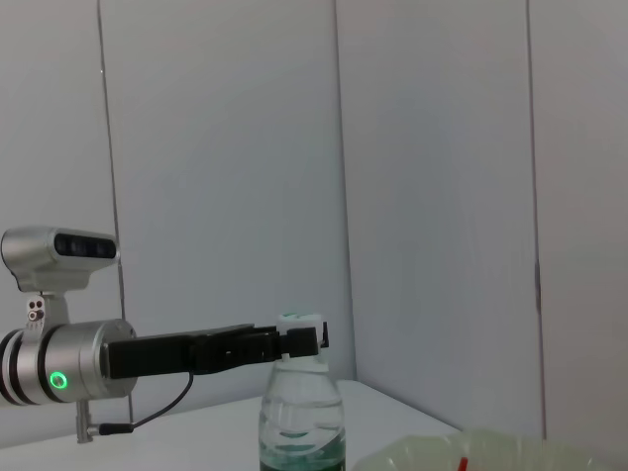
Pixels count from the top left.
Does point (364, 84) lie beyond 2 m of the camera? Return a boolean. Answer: false
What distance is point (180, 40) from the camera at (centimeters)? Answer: 83.4
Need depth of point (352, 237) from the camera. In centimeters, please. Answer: 93.4
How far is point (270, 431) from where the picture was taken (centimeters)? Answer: 41.3
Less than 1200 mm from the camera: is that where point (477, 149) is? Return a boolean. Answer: true
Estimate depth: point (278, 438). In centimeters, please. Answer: 41.0
